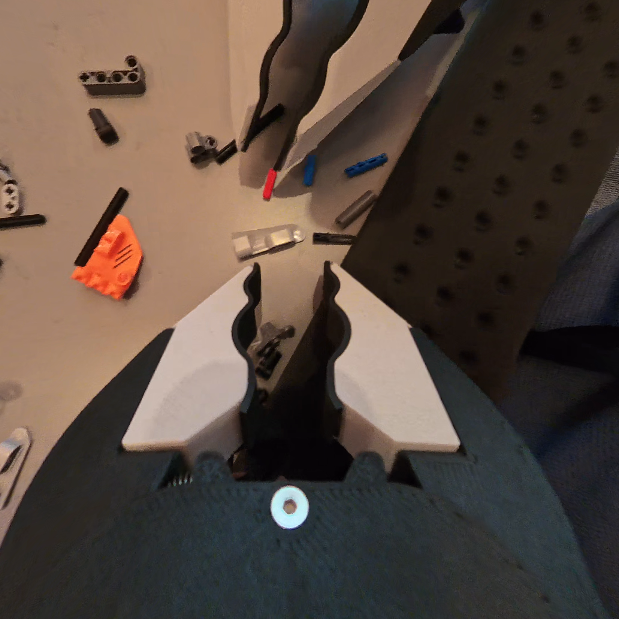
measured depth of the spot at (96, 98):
152 mm
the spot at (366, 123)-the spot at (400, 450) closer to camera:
The spot at (400, 450)
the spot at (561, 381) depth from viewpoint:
158 mm
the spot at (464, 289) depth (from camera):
152 mm
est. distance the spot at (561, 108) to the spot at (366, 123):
97 mm
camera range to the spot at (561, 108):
158 mm
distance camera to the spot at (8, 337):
147 mm
